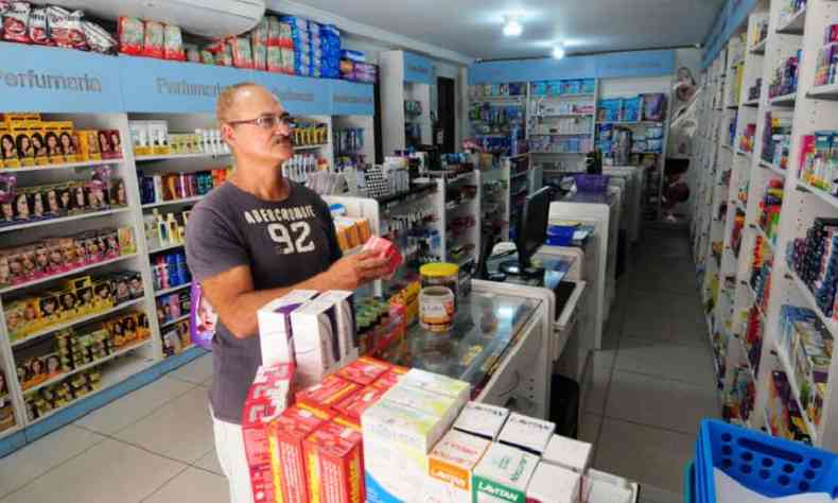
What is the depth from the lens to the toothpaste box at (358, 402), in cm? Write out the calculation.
Edge pixels: (335, 418), (389, 387)
Actual size across the line of sight: about 12.1 cm
Size in pixels = sqrt((389 - 335)^2 + (418 - 387)^2) = 62 px
Focal length: about 510 px
Depth = focal length * actual size / size in pixels = 510 * 12.1 / 62 = 99.5 cm
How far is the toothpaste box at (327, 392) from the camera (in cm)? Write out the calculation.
Edge pixels: (295, 403), (360, 387)
Actual size across the line of sight: about 13.7 cm
Size in pixels = sqrt((360 - 295)^2 + (403 - 387)^2) = 67 px
Depth = focal length * actual size / size in pixels = 510 * 13.7 / 67 = 104.3 cm
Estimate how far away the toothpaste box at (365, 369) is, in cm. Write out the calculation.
Edge pixels: (337, 373), (392, 366)
Actual size across the line of sight: about 12.2 cm
Size in pixels = sqrt((392 - 337)^2 + (373 - 366)^2) = 55 px
Depth = focal length * actual size / size in pixels = 510 * 12.2 / 55 = 113.1 cm
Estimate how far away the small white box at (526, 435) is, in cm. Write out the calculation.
Edge pixels: (502, 425), (549, 440)
Actual size across the line of sight: about 8.8 cm
Size in pixels = sqrt((549 - 502)^2 + (440 - 425)^2) = 49 px
Depth = focal length * actual size / size in pixels = 510 * 8.8 / 49 = 91.6 cm
